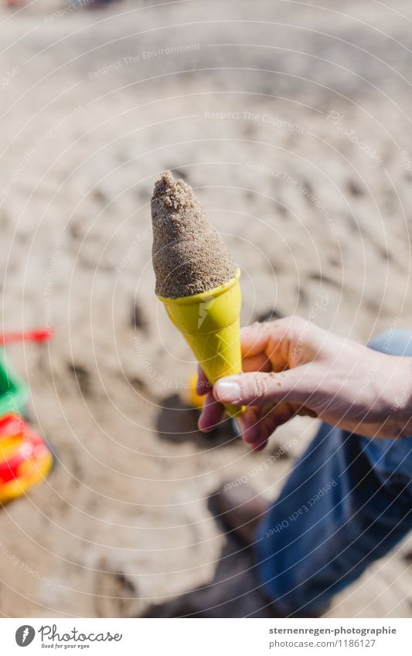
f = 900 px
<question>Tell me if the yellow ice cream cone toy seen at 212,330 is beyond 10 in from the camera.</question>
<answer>Yes</answer>
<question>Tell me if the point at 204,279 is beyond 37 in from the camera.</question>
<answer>No</answer>
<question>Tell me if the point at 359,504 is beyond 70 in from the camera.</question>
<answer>No</answer>
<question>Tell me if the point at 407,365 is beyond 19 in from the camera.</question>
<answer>Yes</answer>
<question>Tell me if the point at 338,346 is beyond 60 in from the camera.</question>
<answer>No</answer>
